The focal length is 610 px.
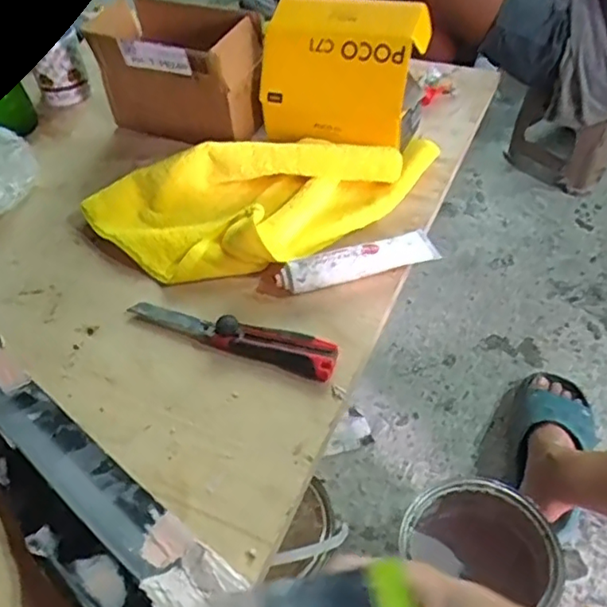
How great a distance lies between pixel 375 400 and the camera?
40.14 inches

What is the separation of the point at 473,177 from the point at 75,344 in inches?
40.27

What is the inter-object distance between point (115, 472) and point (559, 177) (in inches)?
47.98

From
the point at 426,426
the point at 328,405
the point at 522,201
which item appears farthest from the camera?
the point at 522,201

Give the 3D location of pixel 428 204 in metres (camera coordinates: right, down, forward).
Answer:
(0.145, -0.116, 0.716)

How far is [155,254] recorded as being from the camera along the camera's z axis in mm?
681

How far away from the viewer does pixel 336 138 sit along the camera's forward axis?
79.7 cm

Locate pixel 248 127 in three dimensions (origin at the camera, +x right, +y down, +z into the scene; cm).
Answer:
(-7.4, -23.6, 81.9)

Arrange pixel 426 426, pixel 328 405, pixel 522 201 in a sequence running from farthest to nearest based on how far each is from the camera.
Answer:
1. pixel 522 201
2. pixel 426 426
3. pixel 328 405

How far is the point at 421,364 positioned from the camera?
107.2 cm

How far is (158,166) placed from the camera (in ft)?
2.421

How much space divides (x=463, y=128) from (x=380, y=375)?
424 mm

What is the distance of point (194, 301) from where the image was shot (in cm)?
66.2

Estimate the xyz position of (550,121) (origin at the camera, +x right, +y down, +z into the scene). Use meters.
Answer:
(0.499, -0.369, 1.247)

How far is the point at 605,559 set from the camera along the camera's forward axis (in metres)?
0.824

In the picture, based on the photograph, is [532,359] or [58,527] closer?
[58,527]

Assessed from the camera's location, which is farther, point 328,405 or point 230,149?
point 230,149

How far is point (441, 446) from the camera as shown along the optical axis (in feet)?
3.146

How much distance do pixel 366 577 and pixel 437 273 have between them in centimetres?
97.2

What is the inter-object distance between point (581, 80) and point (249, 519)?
3.360ft

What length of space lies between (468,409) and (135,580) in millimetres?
675

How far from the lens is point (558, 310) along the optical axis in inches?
43.80
